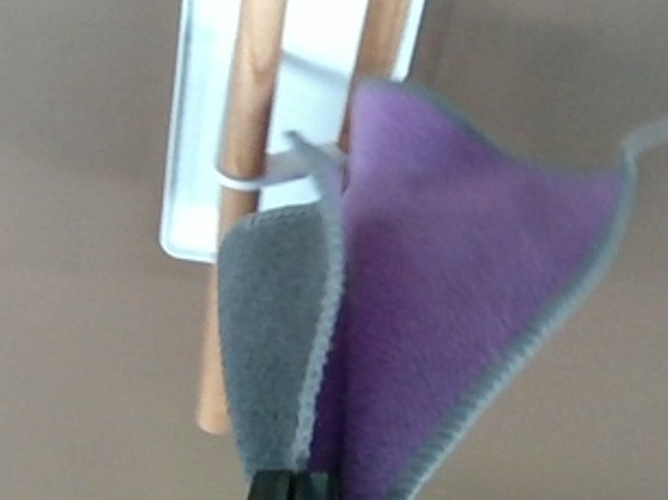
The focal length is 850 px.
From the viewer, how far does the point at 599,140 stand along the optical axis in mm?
423

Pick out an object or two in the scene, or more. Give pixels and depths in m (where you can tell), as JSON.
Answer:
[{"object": "towel", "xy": [460, 290], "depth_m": 0.176}, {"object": "thin wire crosspiece", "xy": [275, 164]}]

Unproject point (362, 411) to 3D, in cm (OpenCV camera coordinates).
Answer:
(0.5, 3.1, 16.1)

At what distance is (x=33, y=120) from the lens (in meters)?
0.414

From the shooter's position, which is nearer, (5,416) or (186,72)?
(186,72)

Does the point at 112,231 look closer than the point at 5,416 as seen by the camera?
Yes

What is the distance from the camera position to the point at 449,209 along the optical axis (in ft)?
0.623

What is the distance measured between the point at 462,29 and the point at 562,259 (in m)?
0.230

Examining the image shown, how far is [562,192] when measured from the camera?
0.200 meters

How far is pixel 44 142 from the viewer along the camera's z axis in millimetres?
420

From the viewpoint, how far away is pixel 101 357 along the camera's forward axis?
497 mm

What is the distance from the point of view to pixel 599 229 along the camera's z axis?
0.195 meters

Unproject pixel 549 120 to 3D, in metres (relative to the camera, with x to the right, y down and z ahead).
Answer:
(0.107, -0.064, 0.416)

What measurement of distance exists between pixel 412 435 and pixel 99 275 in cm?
34.1

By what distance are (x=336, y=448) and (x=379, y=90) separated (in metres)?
0.103

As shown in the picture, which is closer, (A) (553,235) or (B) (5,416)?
(A) (553,235)

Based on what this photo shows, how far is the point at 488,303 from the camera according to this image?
17.5cm

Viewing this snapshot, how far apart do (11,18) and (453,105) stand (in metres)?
0.211
